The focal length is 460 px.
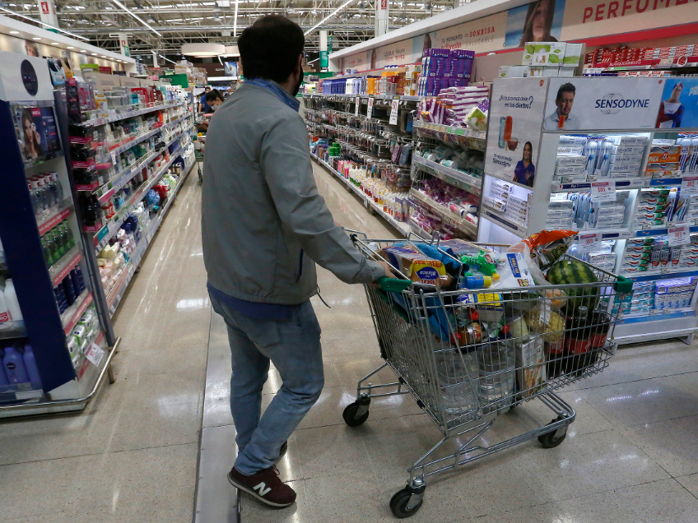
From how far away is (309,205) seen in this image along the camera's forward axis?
1.47 metres

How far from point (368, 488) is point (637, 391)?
1.86 metres

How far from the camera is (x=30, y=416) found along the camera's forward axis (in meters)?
2.54

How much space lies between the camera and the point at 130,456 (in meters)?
2.29

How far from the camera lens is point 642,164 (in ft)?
9.94

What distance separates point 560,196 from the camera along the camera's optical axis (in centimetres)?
297

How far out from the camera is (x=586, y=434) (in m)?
2.56

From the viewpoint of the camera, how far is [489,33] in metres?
8.22

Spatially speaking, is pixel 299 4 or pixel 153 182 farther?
pixel 299 4

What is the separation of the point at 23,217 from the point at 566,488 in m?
2.85

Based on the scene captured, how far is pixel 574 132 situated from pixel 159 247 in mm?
4707

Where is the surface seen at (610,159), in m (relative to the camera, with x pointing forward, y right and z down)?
(2.97, 1.59, -0.62)

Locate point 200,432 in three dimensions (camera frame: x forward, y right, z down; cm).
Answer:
(247, -82, 93)

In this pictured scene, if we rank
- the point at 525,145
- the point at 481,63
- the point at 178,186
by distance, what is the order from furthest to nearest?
the point at 178,186 → the point at 481,63 → the point at 525,145

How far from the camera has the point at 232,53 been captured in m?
24.1

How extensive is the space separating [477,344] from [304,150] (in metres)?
0.99

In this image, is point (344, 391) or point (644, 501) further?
point (344, 391)

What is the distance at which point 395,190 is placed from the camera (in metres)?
6.26

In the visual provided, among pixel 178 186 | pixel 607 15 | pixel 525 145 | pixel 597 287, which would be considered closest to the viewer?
pixel 597 287

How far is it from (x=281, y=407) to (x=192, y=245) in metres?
4.29

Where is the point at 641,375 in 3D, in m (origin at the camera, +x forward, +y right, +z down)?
(3.15, 1.87, 0.73)

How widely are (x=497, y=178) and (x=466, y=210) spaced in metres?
0.62
